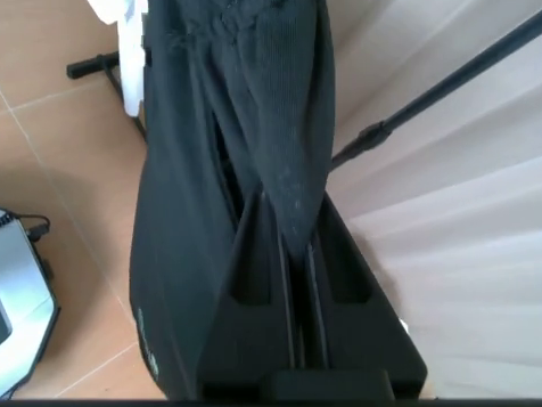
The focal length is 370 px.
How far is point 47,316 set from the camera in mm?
779

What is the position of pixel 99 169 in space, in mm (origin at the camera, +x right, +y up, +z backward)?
(-541, 109, -1136)

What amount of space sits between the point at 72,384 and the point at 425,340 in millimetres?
1216

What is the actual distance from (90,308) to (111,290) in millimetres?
74

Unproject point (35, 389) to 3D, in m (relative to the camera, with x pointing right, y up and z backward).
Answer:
(-0.619, -0.489, -0.931)

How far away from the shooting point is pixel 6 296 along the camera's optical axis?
758mm

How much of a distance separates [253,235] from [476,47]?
2.797 feet

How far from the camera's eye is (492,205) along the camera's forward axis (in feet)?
3.105

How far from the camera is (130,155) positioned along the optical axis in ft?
3.895

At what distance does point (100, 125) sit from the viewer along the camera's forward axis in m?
1.165

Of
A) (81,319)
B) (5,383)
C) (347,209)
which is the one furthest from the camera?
(347,209)

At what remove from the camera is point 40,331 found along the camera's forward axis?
2.538ft

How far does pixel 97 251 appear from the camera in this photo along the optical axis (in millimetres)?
1084

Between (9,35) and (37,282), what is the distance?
0.822 meters

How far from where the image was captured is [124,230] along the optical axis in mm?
1138

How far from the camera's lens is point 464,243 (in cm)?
107.2

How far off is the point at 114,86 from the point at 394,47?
887 millimetres

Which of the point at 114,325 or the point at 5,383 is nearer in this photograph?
the point at 5,383

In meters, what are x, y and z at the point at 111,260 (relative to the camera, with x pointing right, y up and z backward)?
(-0.487, -0.173, -1.098)

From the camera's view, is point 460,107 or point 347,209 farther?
point 347,209

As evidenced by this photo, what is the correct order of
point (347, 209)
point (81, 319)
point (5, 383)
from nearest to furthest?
point (5, 383) → point (81, 319) → point (347, 209)

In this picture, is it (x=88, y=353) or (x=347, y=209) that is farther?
(x=347, y=209)

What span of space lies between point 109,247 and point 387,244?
0.951 metres
